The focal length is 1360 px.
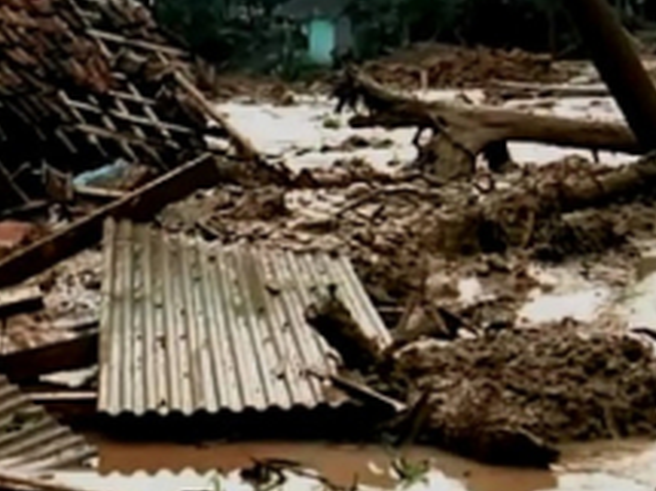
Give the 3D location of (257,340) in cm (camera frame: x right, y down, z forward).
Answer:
(-28, 38, 547)

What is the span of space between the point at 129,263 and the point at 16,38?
20.2ft

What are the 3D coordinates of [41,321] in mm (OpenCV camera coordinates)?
(-1364, 366, 6392)

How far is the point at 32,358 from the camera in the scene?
527cm

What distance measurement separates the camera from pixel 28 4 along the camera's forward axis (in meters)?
13.0

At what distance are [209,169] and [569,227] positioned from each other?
2.35m

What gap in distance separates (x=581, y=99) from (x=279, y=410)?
644 inches

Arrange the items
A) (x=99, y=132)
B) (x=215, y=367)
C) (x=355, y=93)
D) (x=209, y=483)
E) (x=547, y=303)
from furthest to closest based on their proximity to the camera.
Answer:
(x=355, y=93)
(x=99, y=132)
(x=547, y=303)
(x=215, y=367)
(x=209, y=483)

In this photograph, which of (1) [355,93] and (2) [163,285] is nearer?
(2) [163,285]

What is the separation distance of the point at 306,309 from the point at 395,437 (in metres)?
1.22

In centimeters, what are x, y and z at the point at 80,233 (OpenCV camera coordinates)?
(-122, -6, 663)

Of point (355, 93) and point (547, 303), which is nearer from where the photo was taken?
point (547, 303)

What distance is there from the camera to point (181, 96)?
46.5ft

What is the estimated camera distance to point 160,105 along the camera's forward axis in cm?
1400

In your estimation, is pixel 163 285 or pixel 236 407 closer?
pixel 236 407

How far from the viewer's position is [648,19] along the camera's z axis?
36.6 meters

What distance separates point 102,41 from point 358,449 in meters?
10.3

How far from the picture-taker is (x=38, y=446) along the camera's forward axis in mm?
4411

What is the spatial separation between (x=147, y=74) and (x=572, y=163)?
4.63 metres

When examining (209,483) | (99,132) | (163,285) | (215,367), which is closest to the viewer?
(209,483)

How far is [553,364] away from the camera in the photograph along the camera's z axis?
537cm

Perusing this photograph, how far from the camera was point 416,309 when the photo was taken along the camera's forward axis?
632cm

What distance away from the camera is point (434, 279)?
7813mm
